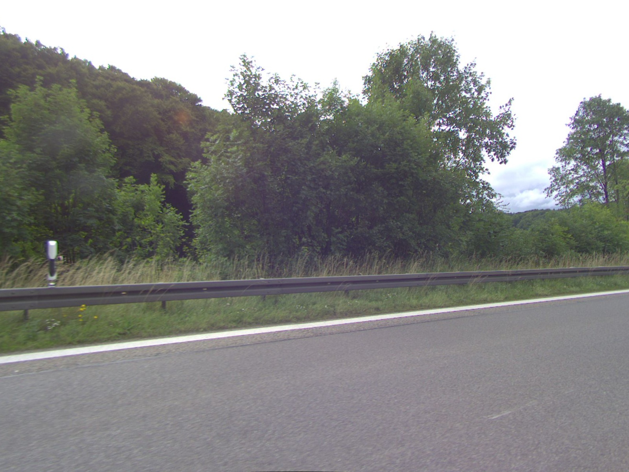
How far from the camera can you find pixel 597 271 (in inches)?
579

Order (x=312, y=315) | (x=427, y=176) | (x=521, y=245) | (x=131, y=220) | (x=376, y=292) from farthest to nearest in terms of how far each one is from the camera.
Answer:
(x=521, y=245) > (x=131, y=220) > (x=427, y=176) > (x=376, y=292) > (x=312, y=315)

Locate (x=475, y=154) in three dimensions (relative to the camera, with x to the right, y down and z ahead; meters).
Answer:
(9.79, -4.74, 23.98)

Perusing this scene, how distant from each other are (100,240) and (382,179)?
369 inches

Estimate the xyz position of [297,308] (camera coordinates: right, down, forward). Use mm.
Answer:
(-348, 1353, 7469)

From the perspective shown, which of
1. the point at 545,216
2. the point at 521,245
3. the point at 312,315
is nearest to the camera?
the point at 312,315

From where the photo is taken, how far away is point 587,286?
1296 centimetres

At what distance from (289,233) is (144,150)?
49.7m

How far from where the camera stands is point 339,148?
12.0 meters

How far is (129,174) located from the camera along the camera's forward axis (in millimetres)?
15713

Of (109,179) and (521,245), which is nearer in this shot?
(109,179)

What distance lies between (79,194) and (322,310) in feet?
39.7

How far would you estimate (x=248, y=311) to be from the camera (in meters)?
6.96

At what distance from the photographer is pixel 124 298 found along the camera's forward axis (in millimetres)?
6071

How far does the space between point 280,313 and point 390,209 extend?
648cm

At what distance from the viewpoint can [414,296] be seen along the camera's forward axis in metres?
9.25

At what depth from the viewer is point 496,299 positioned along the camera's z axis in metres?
9.89

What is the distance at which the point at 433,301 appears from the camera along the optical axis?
30.0 feet

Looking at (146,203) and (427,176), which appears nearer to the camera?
(427,176)

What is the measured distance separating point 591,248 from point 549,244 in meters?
3.14

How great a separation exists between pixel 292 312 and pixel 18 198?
8396 mm

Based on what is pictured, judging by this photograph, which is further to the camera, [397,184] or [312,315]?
[397,184]

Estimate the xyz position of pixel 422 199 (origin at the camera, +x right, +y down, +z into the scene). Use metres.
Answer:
(3.74, -1.22, 13.71)
